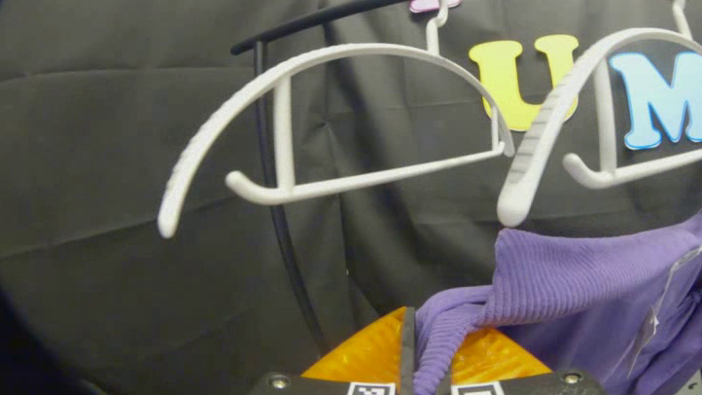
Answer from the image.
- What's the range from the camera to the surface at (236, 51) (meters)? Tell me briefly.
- Measured from the camera, the surface at (236, 51) is 0.356 meters away.
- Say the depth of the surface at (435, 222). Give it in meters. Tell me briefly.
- The camera sees the surface at (435, 222) at a depth of 0.854 meters.
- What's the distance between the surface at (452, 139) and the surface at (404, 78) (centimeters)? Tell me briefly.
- Going straight from the surface at (452, 139) to the surface at (404, 78) covers 25.7 centimeters.
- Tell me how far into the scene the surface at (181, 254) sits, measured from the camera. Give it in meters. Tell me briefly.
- The range from the camera to the surface at (181, 254) is 0.697 meters.
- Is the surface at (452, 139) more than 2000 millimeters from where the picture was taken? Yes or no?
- no
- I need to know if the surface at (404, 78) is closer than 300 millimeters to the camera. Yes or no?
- no
